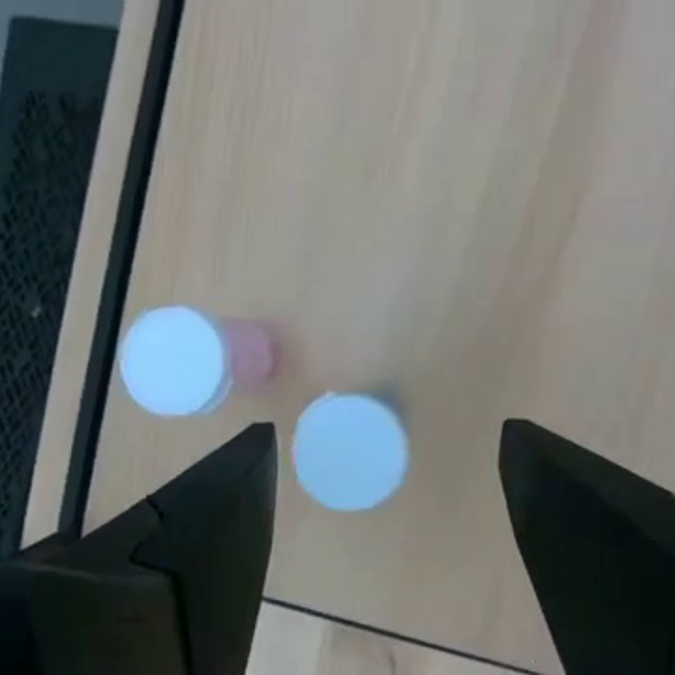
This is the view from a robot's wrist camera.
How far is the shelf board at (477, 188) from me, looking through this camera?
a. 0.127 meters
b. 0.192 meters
b.
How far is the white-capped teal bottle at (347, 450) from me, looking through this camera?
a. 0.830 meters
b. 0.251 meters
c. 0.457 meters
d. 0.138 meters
d.
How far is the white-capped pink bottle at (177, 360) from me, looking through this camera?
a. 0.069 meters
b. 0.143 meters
b.
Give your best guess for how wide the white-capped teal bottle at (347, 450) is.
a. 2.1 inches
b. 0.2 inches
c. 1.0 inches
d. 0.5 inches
c.
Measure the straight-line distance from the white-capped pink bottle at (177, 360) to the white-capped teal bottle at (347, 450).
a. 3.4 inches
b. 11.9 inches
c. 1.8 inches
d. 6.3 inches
c.
